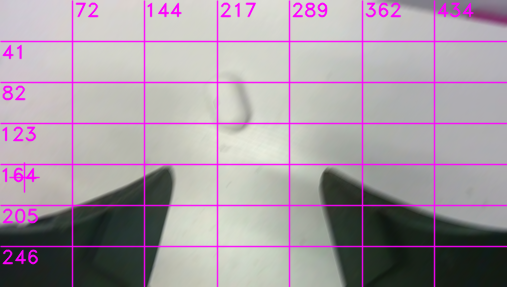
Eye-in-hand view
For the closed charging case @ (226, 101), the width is 4.1 cm.
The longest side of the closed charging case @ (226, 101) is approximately 6.8 cm.
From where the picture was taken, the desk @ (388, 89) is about 27.0 cm away.
